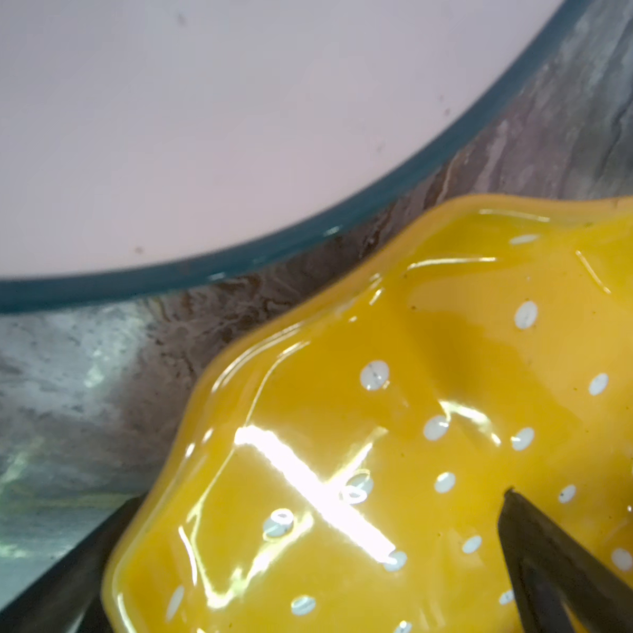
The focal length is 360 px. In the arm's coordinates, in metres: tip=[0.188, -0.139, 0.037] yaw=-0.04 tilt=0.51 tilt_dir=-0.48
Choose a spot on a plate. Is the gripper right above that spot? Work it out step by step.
Plate: at (265, 535)
Spot straight below the gripper: (310, 488)
Gap right in the image ≈ -0.015 m
Gap up in the image ≈ -0.009 m
Image right, in the arm's axes = (cos(yaw), sin(yaw)) = (cos(-0.04), sin(-0.04)) = (0.999, -0.040)
Image up, in the arm's axes = (-sin(yaw), cos(yaw)) = (0.040, 0.999)
Move = gap right × image right + gap up × image up = -0.015 × (0.999, -0.040) + (-0.009) × (0.040, 0.999) = (-0.015, -0.008) m
Target = tip + move = (0.188, -0.139) + (-0.015, -0.008) = (0.173, -0.147) m
Length of the move = √((-0.015)² + (-0.008)²) = 0.017 m
Lined up (within 0.02 m)? 0.017 < 0.02, so yes
